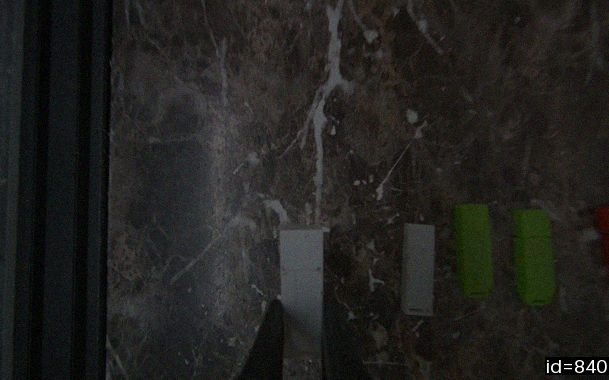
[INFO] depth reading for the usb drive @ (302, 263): 9 centimetres
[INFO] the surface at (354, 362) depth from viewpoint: 6 centimetres
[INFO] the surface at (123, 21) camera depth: 16 centimetres
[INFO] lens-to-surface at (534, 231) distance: 14 centimetres
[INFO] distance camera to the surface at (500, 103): 15 centimetres
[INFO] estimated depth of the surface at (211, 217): 15 centimetres
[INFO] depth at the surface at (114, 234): 15 centimetres
